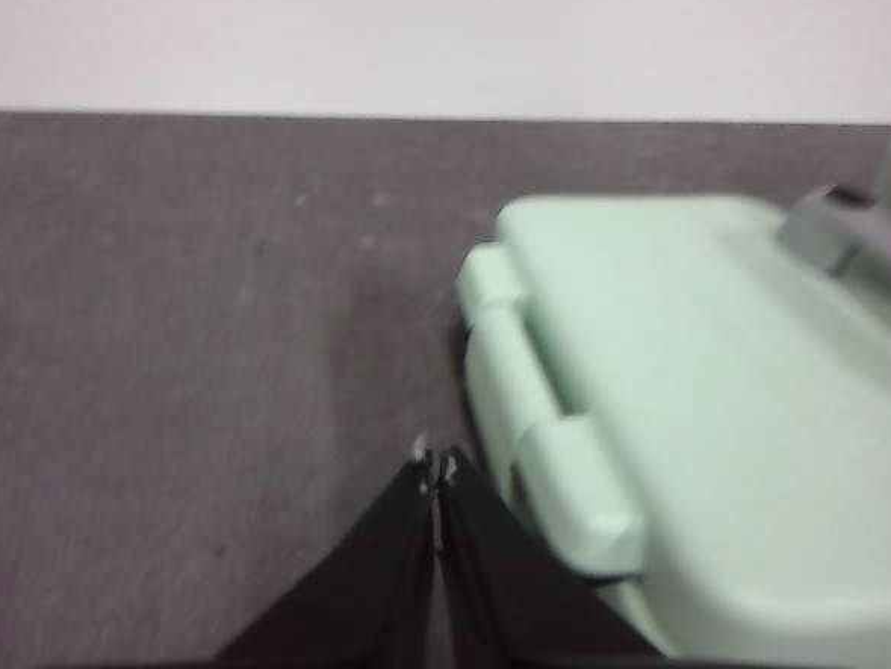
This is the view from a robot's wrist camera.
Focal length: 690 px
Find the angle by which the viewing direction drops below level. 37°
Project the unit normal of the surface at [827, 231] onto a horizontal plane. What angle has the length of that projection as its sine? 80°
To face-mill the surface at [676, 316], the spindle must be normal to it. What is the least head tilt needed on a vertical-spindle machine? 1°
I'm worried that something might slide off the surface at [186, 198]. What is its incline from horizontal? 0°
